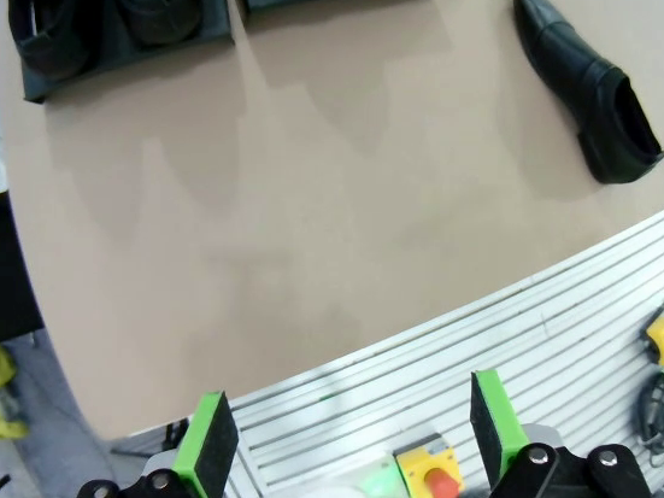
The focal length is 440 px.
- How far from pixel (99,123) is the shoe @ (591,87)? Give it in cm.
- 53.0 cm
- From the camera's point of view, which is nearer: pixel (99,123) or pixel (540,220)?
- pixel (99,123)
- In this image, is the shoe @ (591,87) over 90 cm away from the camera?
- no
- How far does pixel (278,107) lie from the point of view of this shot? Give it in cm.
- 42.6 cm
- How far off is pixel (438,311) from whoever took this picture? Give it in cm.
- 44.1 cm
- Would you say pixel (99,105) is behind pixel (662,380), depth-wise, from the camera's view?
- no
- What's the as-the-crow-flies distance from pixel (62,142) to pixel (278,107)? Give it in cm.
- 23.7 cm
